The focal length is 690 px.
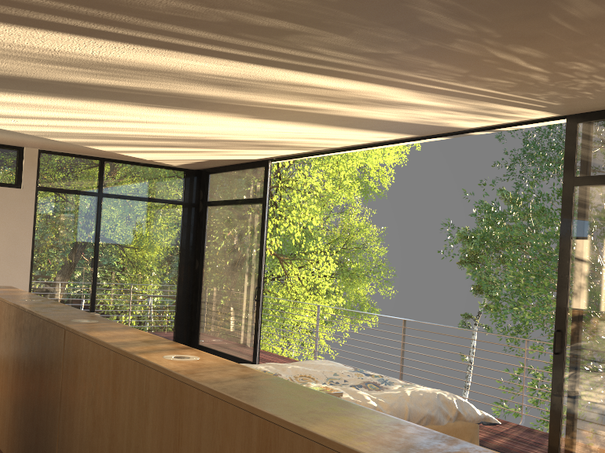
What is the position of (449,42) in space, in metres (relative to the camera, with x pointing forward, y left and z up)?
(2.08, -0.44, 0.55)

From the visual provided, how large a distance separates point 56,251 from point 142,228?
3.71 feet

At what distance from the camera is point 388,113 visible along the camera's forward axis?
3961 millimetres

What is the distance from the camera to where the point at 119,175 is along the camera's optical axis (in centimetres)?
910

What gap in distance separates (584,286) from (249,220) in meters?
4.66

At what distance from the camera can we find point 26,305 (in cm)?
446

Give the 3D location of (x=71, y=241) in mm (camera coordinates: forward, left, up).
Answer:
(8761, 2889, -189)

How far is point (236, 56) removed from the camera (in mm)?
2116

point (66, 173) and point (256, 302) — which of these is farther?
point (66, 173)

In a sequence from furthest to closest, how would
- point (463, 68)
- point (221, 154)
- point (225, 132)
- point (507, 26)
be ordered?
1. point (221, 154)
2. point (225, 132)
3. point (463, 68)
4. point (507, 26)

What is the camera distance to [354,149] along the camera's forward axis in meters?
6.90

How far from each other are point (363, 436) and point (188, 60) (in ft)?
3.98

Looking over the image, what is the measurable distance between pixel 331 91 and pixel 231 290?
599 centimetres

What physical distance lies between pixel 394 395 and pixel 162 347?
1.70 meters

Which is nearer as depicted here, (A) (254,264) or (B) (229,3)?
(B) (229,3)

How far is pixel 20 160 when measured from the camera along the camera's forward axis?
8.41 m

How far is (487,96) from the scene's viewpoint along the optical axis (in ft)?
11.3

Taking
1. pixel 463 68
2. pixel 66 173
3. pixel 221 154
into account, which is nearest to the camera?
pixel 463 68

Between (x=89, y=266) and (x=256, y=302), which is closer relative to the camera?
(x=256, y=302)

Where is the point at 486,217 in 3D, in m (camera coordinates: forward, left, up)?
(12.72, -3.40, 0.17)

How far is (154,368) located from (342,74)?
1.27 m

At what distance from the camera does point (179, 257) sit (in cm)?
955

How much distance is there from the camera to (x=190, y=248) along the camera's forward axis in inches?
379
